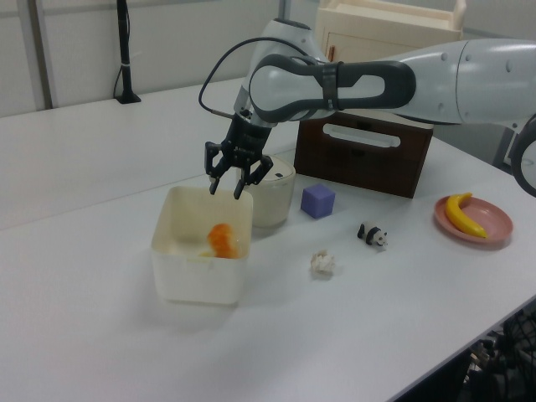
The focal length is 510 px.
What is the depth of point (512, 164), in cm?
60.4
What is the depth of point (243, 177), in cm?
100.6
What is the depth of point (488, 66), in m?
0.628
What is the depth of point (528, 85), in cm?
60.8
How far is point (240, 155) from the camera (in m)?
0.973
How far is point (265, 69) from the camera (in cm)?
75.5
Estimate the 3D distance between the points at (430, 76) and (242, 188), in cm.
46.3
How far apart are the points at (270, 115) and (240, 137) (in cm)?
16.5
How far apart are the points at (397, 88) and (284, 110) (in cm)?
17.1
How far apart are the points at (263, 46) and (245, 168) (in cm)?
24.0
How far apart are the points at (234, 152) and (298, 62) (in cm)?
25.0
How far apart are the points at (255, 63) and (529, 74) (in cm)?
43.1
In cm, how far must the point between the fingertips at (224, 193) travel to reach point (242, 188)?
4.1
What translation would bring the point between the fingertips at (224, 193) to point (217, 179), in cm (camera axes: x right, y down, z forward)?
-1.0, -2.7, -3.6
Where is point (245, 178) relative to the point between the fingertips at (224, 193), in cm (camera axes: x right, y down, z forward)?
4.5, -2.9, -2.5
